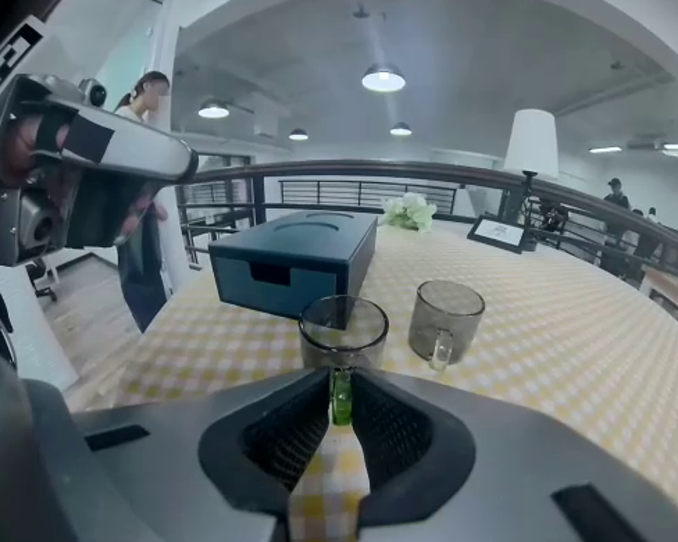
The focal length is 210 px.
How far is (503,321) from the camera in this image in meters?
0.206

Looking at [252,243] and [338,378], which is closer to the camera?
[338,378]

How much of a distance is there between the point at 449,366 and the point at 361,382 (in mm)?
102

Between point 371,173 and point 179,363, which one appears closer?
point 179,363

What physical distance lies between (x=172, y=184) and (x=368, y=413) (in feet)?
0.496

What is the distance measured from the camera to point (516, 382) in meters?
0.128

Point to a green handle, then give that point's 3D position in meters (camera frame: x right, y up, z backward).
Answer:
(341, 396), at (0.001, -0.068, -0.103)

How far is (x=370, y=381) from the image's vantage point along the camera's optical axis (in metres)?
0.090

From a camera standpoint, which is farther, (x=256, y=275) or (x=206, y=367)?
(x=256, y=275)

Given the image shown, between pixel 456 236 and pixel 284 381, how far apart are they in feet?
2.035

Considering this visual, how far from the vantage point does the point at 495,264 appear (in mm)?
376

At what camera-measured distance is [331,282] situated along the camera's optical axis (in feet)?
0.573

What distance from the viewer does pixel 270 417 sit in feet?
0.213

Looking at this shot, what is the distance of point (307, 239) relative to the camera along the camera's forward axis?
8.52 inches

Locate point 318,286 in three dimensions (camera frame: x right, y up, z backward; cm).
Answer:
(-1.7, -1.4, -17.9)

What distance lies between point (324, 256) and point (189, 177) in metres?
0.113

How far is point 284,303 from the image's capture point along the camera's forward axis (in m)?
0.197

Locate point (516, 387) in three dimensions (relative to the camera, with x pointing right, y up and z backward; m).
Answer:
(0.144, -0.096, -0.125)
